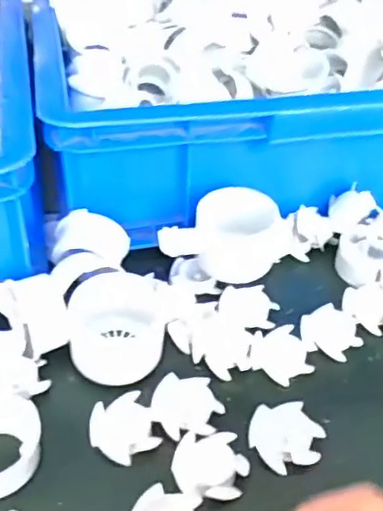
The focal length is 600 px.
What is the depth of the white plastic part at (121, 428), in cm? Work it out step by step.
Edges: (101, 401), (126, 466)
Real span ≈ 4.1 cm
Span in the image = √((126 − 101)² + (466 − 401)²) = 70 px
Depth = focal length × real span ÷ span in the image = 600 × 4.1 ÷ 70 = 35.1 cm
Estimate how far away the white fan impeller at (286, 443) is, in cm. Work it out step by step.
Edges: (247, 436), (326, 435)
Real span ≈ 4.6 cm
Span in the image = √((326 − 247)² + (436 − 435)²) = 79 px
Depth = focal length × real span ÷ span in the image = 600 × 4.6 ÷ 79 = 34.9 cm
